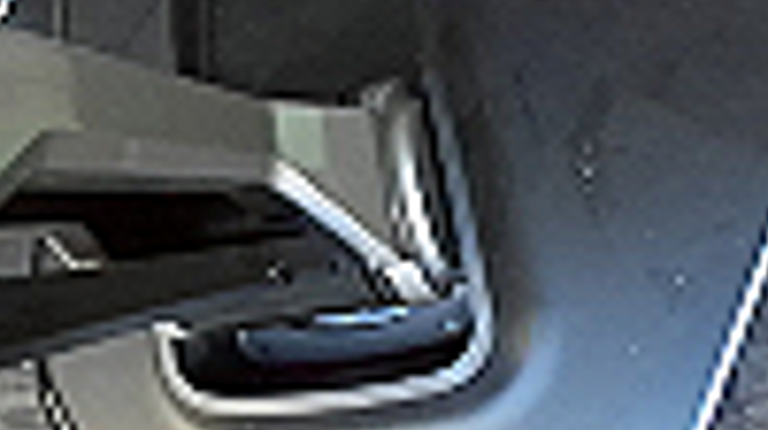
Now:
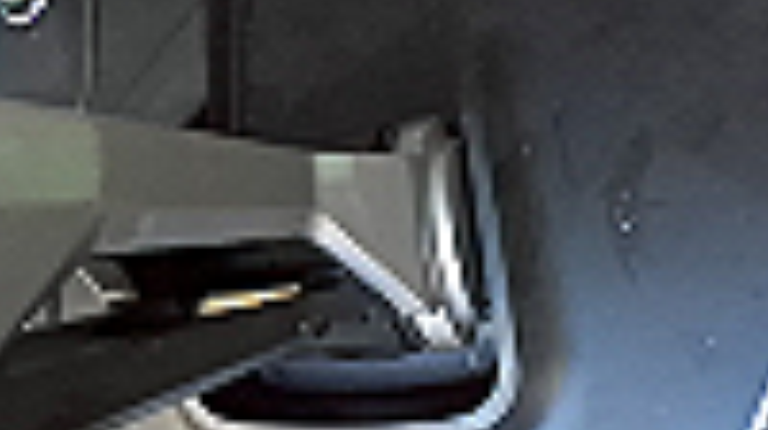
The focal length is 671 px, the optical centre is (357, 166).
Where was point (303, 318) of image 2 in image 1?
[271, 264]
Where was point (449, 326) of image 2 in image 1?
[418, 274]
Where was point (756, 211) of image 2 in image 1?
[714, 149]
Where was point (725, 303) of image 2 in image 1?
[690, 240]
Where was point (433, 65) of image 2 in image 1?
[397, 34]
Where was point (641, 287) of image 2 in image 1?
[608, 232]
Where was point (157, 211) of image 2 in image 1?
[106, 131]
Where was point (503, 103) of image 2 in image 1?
[465, 64]
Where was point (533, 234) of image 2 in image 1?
[502, 188]
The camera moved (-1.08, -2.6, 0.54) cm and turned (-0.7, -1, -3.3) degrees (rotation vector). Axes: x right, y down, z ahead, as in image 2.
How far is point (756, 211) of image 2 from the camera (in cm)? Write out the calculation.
In image 1: (714, 149)
Lens distortion: small
Corrected for the turn = (714, 149) rotated by (0.7, 1, 3.3) degrees = (730, 162)
Disparity in y = 162 - 211 = -49 px
Pixels from centre = 162 - 166 = -4 px
Depth = (focal length * move down - pixels from centre * move ahead) / disparity = (671 * (-2.6) - (-4) * 0.54) / (-49) = (-1744.6 - (-2.16)) / (-49) = -1742.44 / (-49) = 35.6 cm
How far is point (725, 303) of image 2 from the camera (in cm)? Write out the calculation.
In image 1: (690, 240)
Lens distortion: small
Corrected for the turn = (690, 240) rotated by (0.7, 1, 3.3) degrees = (700, 252)
Disparity in y = 252 - 303 = -51 px
Pixels from centre = 252 - 166 = 86 px
Depth = (focal length * move down - pixels from centre * move ahead) / disparity = (671 * (-2.6) - 86 * 0.54) / (-51) = (-1744.6 - 46.44) / (-51) = -1791.04 / (-51) = 35.1 cm
